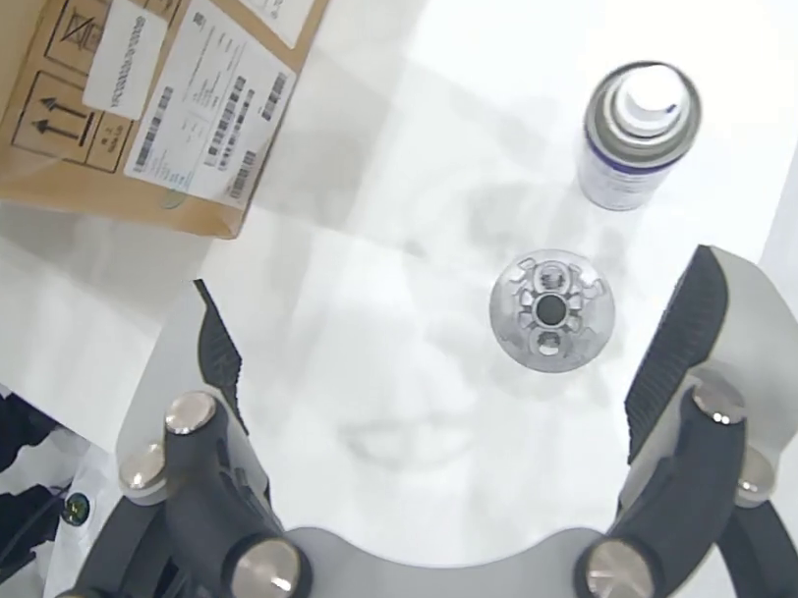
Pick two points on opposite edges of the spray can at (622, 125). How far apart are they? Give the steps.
Actual span ≈ 4.2 cm
Opposite edges: (589, 99), (672, 165)
Apparent span = √((672 − 589)² + (165 − 99)²) = 106 px
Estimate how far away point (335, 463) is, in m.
0.309
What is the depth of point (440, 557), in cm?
29.1
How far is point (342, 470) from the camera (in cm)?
30.7
